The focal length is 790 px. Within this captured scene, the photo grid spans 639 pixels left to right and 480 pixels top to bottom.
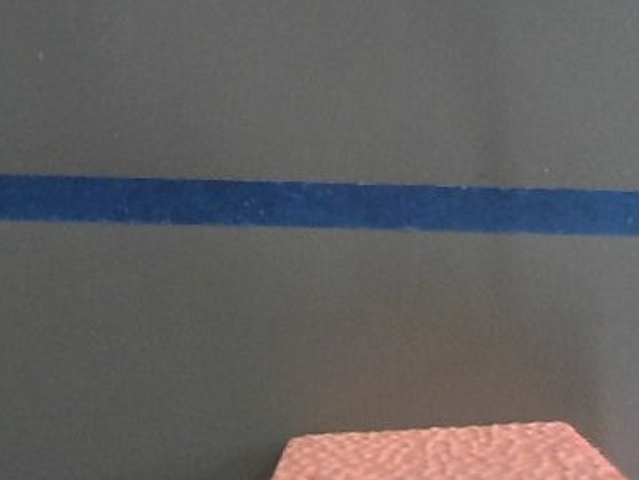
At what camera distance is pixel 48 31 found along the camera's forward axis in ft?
0.587

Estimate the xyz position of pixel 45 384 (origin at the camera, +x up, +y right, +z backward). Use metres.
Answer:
(-0.031, -0.058, -0.178)

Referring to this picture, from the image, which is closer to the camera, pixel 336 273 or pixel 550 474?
pixel 550 474

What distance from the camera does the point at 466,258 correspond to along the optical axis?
17.2 cm

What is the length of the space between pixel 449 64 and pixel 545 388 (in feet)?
0.242

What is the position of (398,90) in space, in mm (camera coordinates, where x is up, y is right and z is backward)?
(33, 17, -173)

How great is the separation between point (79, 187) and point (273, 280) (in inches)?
1.83

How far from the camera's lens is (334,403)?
0.571 feet

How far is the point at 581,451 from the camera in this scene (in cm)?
14.5

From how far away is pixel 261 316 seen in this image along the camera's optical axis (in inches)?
6.89

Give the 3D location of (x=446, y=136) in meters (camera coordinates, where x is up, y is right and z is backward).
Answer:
(0.023, 0.028, -0.172)

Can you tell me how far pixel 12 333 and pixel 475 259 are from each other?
0.330ft

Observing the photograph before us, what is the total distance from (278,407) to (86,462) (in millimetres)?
42

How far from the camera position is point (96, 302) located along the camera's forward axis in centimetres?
17.8

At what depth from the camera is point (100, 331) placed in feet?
0.583

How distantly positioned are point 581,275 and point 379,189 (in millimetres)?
48

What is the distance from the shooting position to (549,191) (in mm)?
170

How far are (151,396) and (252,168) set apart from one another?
0.053 metres

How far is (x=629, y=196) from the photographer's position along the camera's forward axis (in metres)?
0.169
